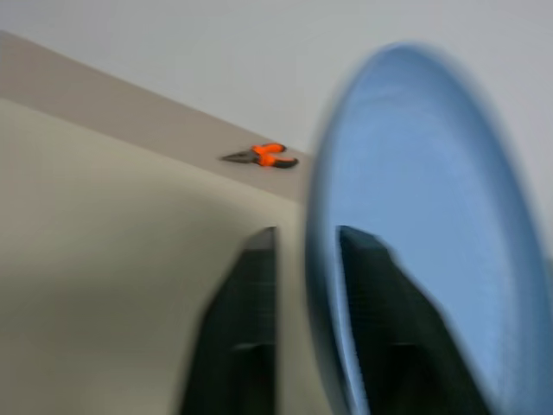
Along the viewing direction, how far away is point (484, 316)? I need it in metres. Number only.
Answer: 0.192
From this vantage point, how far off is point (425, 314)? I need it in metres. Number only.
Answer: 0.067
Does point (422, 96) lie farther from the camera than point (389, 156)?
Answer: yes
